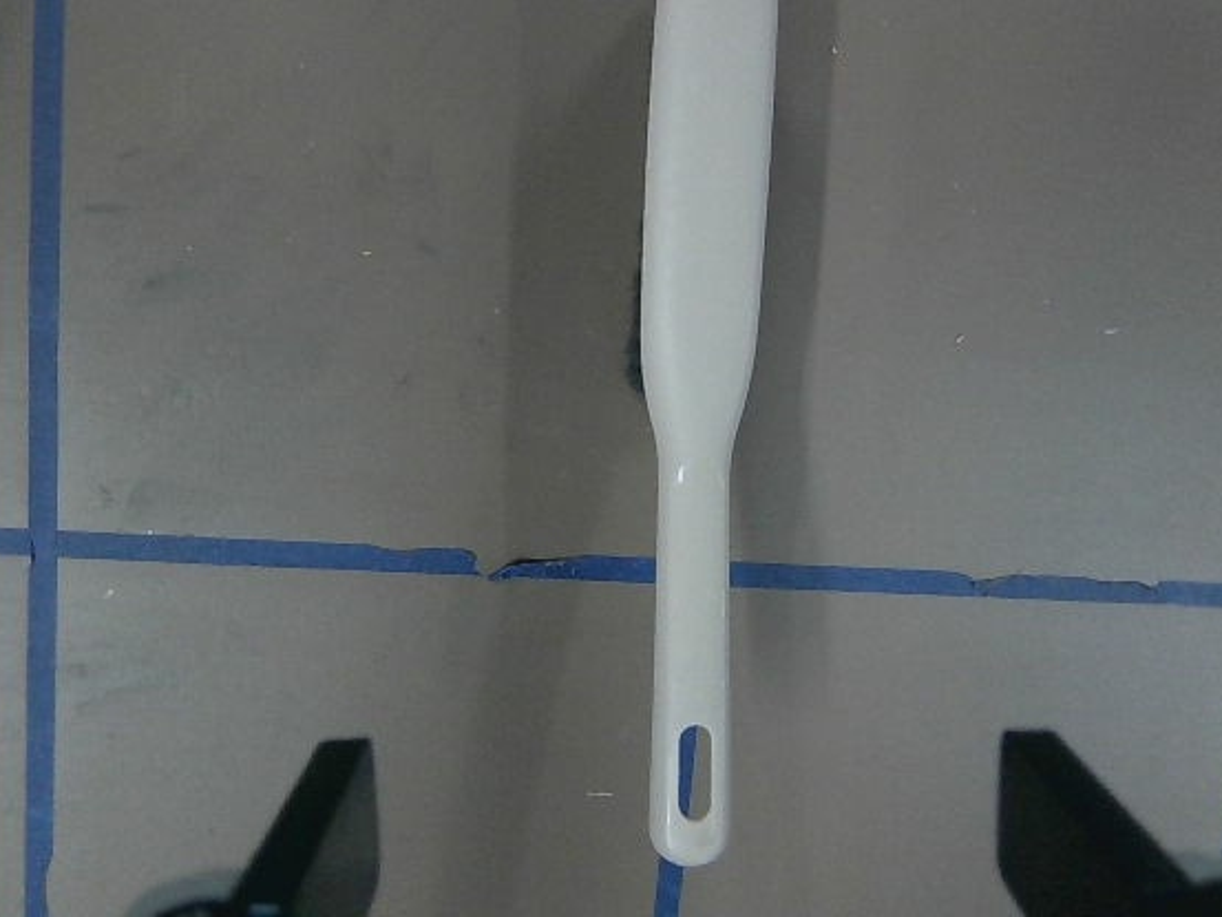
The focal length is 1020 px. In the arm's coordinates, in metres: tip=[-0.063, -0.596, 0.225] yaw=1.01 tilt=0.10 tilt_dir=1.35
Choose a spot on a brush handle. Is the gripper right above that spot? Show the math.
Brush handle: at (717, 9)
Where the gripper would land: (587, 508)
Gap right in the image: about 0.039 m
Gap up in the image: about 0.164 m
Image right, in the arm's axes = (cos(yaw), sin(yaw)) = (cos(1.01), sin(1.01)) = (0.532, 0.847)
Image up, in the arm's axes = (-sin(yaw), cos(yaw)) = (-0.847, 0.532)
Move = gap right * image right + gap up * image up = 0.039 * (0.532, 0.847) + 0.164 * (-0.847, 0.532) = (-0.118, 0.120) m
New position = tip + move = (-0.063, -0.596) + (-0.118, 0.120) = (-0.181, -0.476) m
Length of the move = sqrt((-0.118)^2 + 0.120^2) = 0.168 m
Lined up (within 0.02 m)? 0.168 >= 0.02, so no
